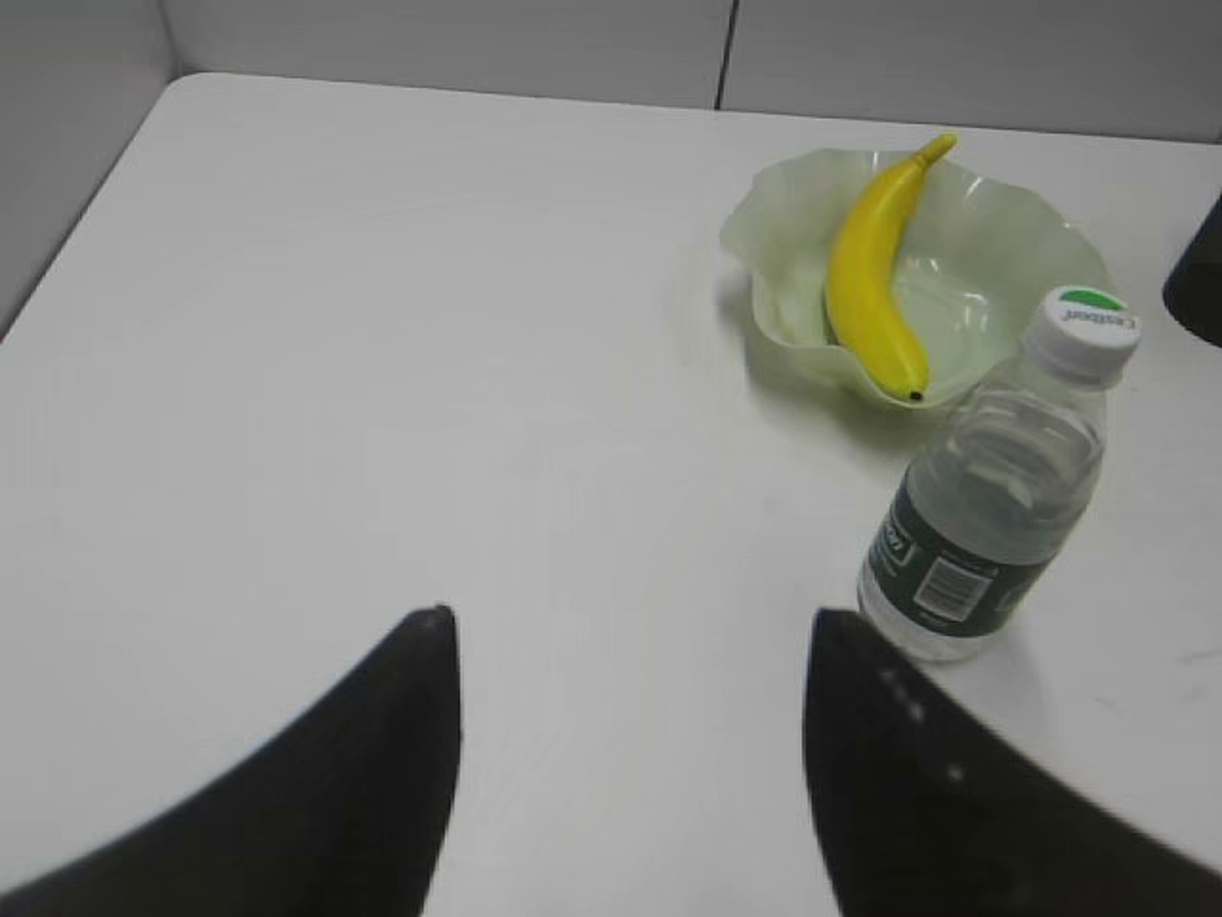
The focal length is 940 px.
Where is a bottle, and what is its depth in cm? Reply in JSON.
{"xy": [984, 507], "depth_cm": 33.3}
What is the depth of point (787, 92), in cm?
70.1
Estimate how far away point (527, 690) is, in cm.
38.0
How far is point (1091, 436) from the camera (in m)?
0.315
